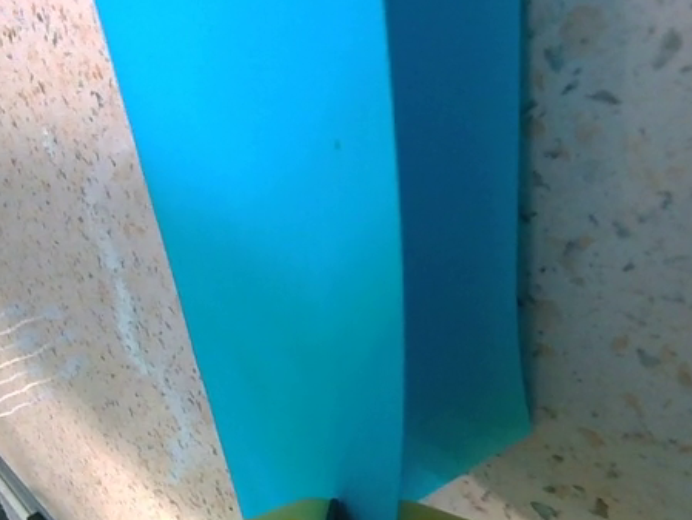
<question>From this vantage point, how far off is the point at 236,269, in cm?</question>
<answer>approximately 11.7 cm</answer>
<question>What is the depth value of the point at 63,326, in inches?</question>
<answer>approximately 9.5 in</answer>
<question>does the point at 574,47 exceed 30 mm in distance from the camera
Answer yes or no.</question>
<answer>yes</answer>
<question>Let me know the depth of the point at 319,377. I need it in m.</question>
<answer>approximately 0.099 m</answer>
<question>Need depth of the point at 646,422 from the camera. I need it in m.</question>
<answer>approximately 0.073 m</answer>
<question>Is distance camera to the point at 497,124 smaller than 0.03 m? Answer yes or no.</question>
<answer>no</answer>
